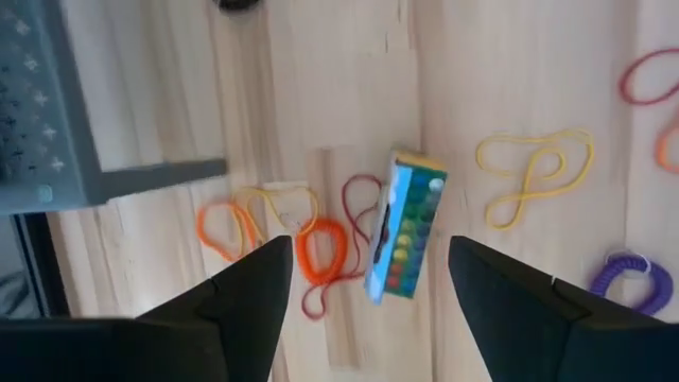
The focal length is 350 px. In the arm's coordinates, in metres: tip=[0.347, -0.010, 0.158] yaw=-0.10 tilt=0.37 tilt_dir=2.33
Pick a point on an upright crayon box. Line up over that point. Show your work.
Upright crayon box: pixel (403, 227)
Going straight down, the gripper lands at: (399, 220)
Gap right in the picture ≈ 0.001 m
Gap up in the picture ≈ -0.004 m
Picture right, in the arm's axes = (cos(yaw), sin(yaw)) = (cos(-0.10), sin(-0.10)) = (0.995, -0.100)
Picture up, in the arm's axes = (-sin(yaw), cos(yaw)) = (0.100, 0.995)
Move = gap right × picture right + gap up × picture up = 0.001 × (0.995, -0.100) + (-0.004) × (0.100, 0.995) = (0.001, -0.004) m
Target = tip + move = (0.347, -0.010) + (0.001, -0.004) = (0.348, -0.014) m
Length of the move = √(0.001² + (-0.004)²) = 0.004 m
Lined up before moving (within 0.02 m)? 0.004 < 0.02, so yes
